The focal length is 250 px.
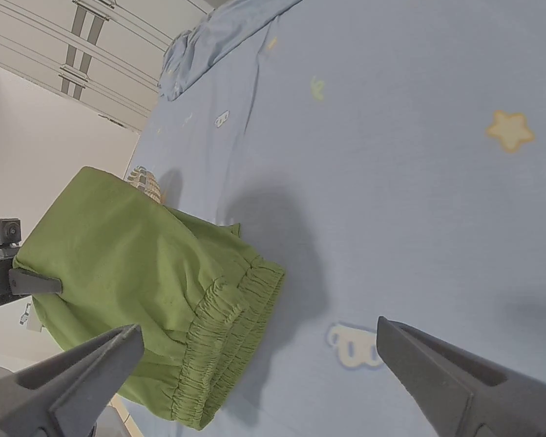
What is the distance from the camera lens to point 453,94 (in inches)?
7.04

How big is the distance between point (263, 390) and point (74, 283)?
208mm

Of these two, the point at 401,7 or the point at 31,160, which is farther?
the point at 31,160

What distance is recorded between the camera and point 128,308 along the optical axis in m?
0.19

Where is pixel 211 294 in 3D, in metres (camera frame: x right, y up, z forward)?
(-0.048, -0.061, 0.194)

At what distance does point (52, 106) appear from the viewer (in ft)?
7.04

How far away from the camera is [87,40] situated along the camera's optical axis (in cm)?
110.3

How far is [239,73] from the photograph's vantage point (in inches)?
19.90

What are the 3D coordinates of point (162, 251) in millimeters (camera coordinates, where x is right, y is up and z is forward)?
(-96, -30, 208)

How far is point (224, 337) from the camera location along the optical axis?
206 millimetres

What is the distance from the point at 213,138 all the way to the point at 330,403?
45.9 cm

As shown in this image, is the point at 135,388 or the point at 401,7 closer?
the point at 135,388

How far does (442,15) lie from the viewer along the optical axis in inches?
7.79

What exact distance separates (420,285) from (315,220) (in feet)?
0.37

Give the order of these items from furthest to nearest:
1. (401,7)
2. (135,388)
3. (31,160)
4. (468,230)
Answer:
(31,160) > (401,7) > (135,388) > (468,230)

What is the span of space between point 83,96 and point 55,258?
2291 mm

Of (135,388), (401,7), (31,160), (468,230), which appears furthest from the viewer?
(31,160)

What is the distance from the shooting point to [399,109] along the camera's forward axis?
0.703ft

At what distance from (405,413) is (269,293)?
0.478 feet

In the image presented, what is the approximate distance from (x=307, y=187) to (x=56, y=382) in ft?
0.83

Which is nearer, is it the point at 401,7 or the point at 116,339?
the point at 116,339

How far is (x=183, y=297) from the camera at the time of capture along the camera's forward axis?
0.20 metres

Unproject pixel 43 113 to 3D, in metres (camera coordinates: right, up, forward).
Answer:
(-2.689, 1.214, 2.112)
